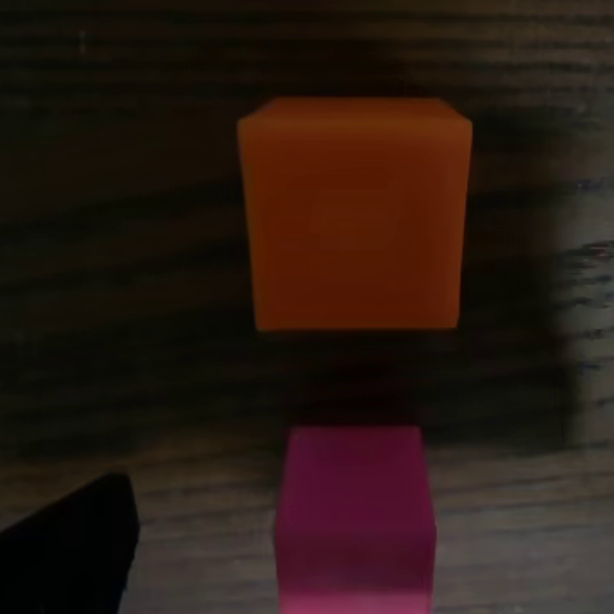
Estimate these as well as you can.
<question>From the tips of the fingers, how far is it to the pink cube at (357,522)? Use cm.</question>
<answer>1.2 centimeters.</answer>
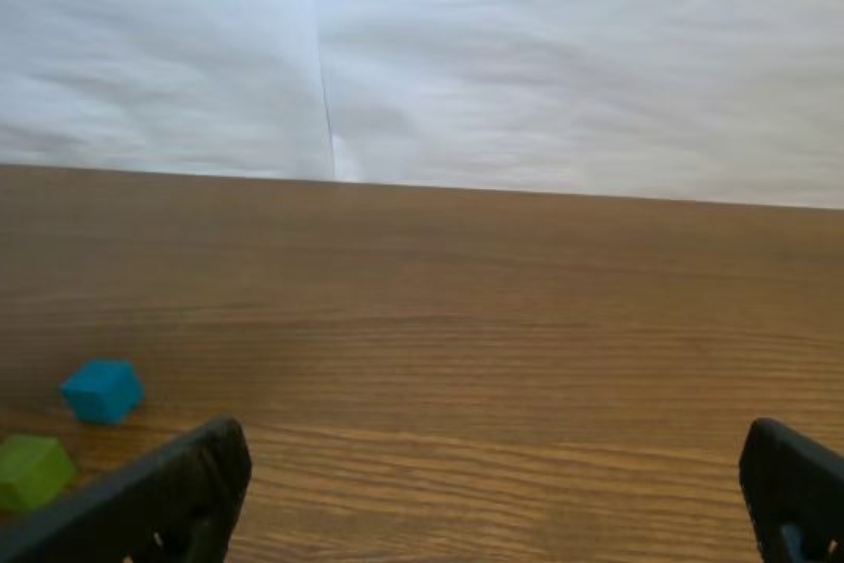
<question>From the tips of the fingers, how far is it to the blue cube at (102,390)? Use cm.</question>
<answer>31.2 centimeters.</answer>
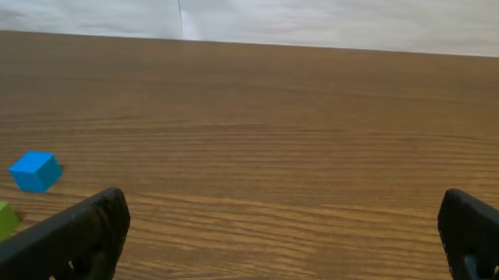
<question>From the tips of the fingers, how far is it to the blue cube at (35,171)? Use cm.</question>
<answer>31.2 centimeters.</answer>
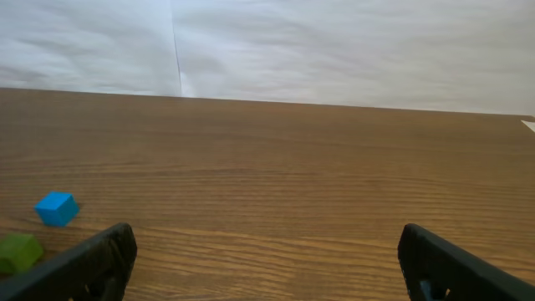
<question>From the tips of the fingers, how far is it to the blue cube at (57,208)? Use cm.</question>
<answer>31.2 centimeters.</answer>
